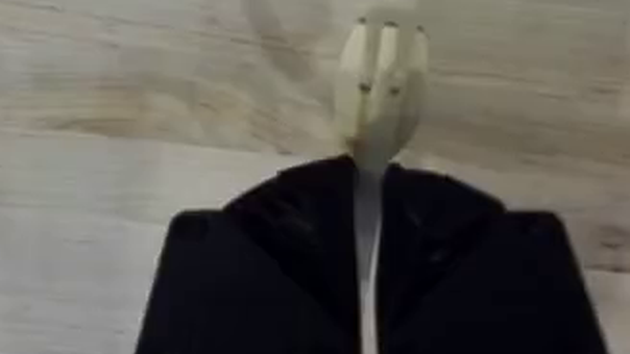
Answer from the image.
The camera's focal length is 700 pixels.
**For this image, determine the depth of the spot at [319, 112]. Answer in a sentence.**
In this image, the depth of the spot at [319, 112] is roughly 35.2 centimetres.

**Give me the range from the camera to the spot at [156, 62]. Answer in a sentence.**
The spot at [156, 62] has a depth from the camera of 34.9 centimetres.

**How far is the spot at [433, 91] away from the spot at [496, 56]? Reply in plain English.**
Straight-line distance, the spot at [433, 91] to the spot at [496, 56]: 3.5 centimetres.

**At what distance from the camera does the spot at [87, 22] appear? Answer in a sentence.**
The camera depth at the spot at [87, 22] is 34.5 centimetres.

